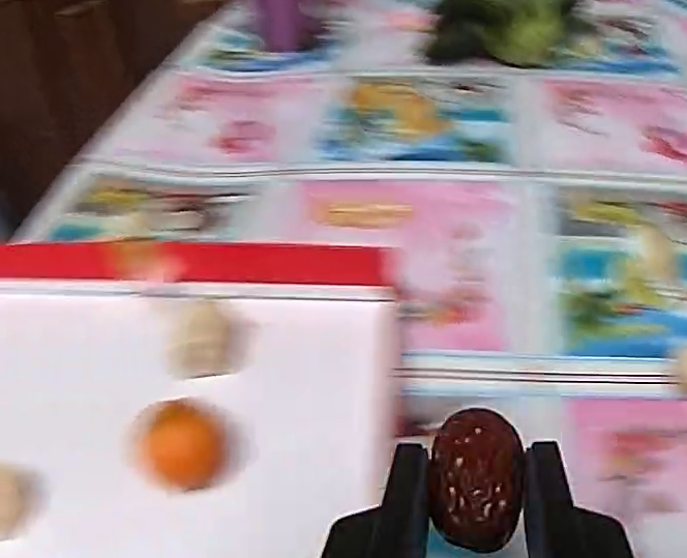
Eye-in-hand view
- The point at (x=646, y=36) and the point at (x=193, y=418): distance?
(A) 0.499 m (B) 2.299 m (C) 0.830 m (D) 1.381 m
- (A)
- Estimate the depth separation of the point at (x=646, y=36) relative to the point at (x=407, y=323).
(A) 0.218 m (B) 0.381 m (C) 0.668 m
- (A)
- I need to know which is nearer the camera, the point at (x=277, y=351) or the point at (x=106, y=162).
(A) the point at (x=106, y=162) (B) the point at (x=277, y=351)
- (B)
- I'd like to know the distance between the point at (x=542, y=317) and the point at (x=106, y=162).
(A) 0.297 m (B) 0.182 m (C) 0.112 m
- (A)
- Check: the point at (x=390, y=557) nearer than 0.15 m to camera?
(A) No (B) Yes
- (B)
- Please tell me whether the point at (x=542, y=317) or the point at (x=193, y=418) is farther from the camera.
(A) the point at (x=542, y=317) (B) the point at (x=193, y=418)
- (A)
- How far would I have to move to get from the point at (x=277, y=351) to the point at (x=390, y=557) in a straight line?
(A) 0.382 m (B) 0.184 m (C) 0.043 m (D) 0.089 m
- (B)
